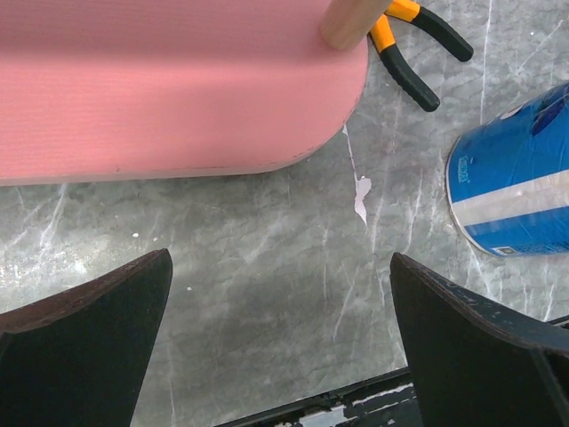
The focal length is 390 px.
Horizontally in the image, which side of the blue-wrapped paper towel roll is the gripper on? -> left
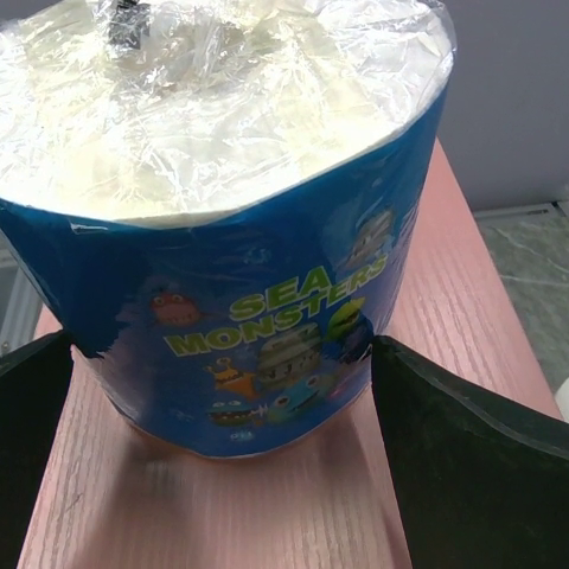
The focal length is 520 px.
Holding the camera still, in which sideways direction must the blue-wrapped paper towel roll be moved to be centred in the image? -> right
